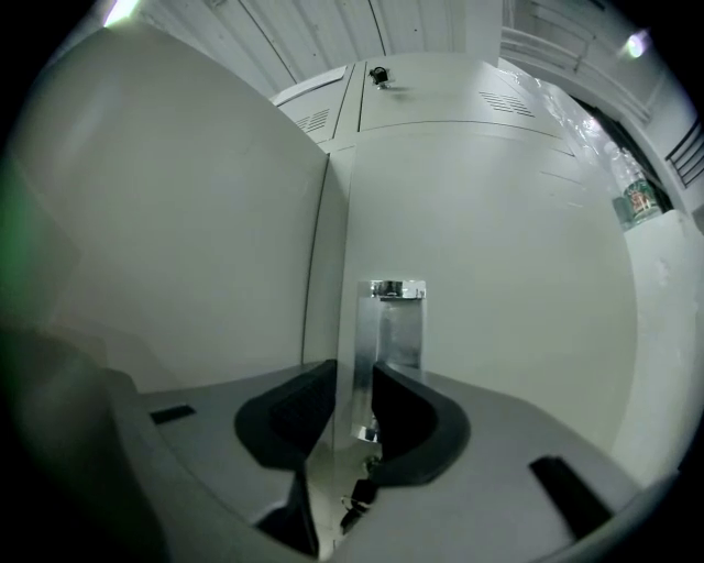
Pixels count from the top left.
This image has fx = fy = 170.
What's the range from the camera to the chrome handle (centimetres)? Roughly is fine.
It's 11 cm away.
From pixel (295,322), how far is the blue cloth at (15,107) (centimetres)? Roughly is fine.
I can't spot any blue cloth.
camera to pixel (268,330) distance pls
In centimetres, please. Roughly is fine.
That's 10 cm.
